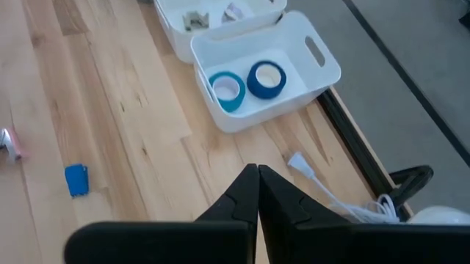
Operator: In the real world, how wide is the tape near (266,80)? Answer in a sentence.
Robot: The tape near (266,80) measures 59 mm across.
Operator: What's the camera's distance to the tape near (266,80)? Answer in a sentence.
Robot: The estimated depth of the tape near (266,80) from the camera is 391 mm.
